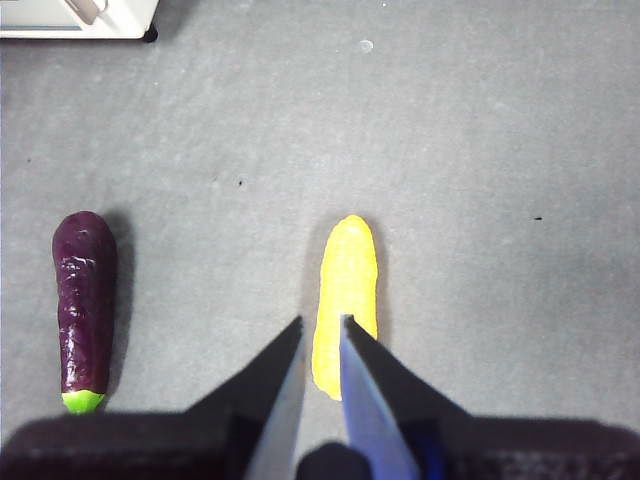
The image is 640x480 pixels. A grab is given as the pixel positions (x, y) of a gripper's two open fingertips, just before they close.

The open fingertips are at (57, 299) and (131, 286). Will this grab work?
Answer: Yes

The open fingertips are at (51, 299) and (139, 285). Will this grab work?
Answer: Yes

